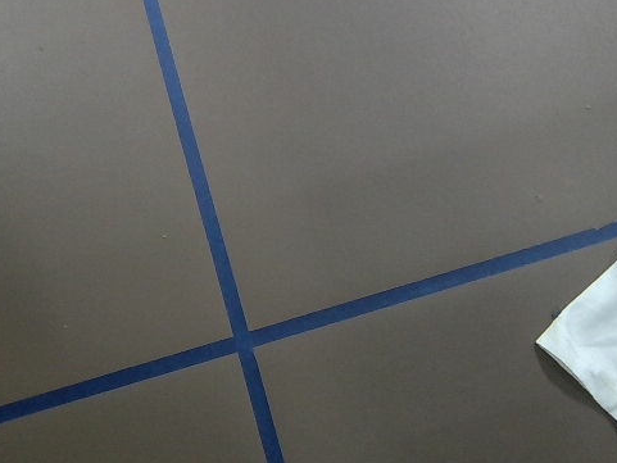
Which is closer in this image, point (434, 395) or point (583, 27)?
point (434, 395)

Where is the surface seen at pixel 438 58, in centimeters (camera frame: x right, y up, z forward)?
(8.7, 11.6, 39.8)

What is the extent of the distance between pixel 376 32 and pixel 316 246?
0.498ft

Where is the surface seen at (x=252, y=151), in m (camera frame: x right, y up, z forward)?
(-0.037, 0.052, 0.390)

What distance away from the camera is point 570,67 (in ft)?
1.298

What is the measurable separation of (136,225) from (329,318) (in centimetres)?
13.7

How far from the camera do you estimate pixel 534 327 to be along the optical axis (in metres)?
0.370

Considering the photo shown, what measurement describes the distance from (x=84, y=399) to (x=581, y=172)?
34.4cm

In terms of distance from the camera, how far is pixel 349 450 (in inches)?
14.21

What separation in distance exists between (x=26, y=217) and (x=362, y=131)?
227mm

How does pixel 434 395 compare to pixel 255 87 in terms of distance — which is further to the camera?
pixel 255 87

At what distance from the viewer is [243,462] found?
1.183 ft

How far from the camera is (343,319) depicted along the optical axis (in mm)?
373

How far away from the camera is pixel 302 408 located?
1.198 feet

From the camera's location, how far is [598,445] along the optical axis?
35.9 cm

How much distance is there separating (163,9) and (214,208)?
0.146 metres

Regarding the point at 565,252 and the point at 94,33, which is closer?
the point at 565,252

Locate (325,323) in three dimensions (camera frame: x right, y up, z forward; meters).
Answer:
(0.010, -0.057, 0.373)

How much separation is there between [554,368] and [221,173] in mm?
239

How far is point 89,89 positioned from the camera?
398mm

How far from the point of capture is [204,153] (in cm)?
39.0
